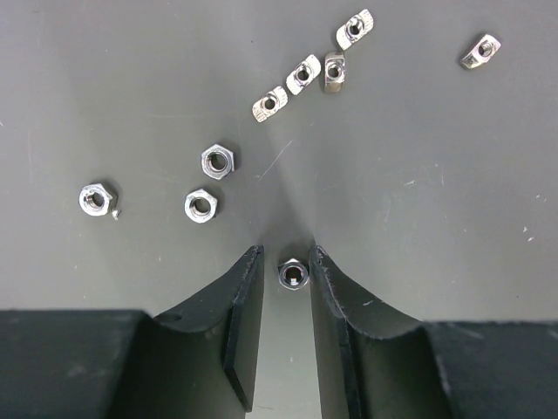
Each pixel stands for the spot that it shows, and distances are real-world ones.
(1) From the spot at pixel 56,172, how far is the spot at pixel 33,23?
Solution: 5.8 cm
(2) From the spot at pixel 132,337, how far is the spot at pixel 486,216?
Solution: 15.2 cm
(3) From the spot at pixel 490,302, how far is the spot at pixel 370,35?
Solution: 12.8 cm
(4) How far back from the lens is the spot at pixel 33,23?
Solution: 13.2 cm
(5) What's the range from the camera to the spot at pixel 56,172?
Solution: 14.5 cm
